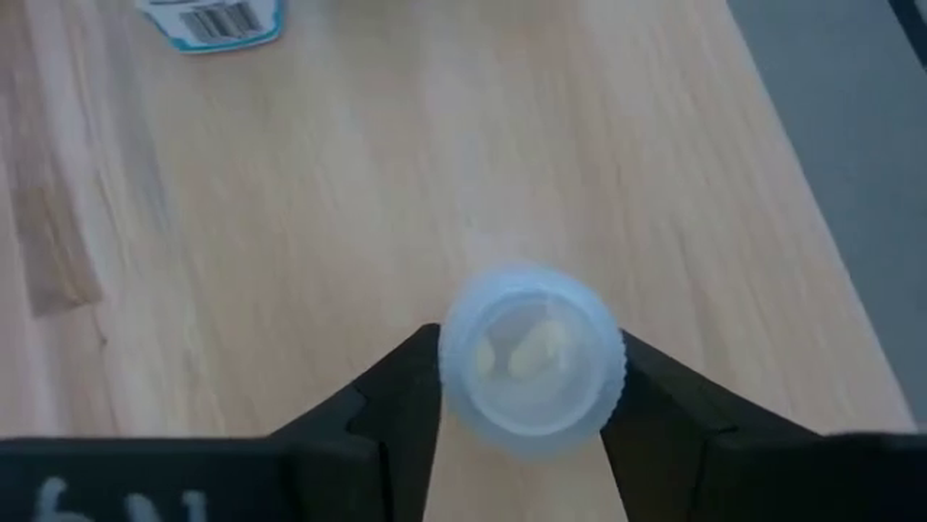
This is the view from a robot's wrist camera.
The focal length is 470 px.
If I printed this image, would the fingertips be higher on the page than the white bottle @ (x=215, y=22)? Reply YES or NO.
NO
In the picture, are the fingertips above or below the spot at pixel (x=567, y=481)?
above
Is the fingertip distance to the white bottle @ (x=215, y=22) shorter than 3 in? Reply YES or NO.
NO
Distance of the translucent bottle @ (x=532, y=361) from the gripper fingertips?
3.3 cm
